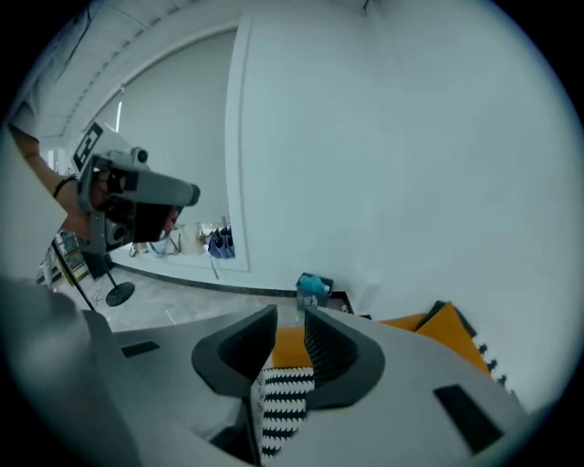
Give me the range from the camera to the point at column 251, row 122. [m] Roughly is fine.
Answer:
0.69 metres.
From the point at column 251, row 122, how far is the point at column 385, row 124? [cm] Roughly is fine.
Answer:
84 centimetres.
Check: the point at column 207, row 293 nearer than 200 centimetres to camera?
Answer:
Yep.
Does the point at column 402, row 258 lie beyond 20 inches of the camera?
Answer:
Yep.
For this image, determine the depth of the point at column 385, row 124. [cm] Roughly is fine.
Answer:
63 centimetres.
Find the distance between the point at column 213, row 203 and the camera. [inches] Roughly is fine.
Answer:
40 inches.
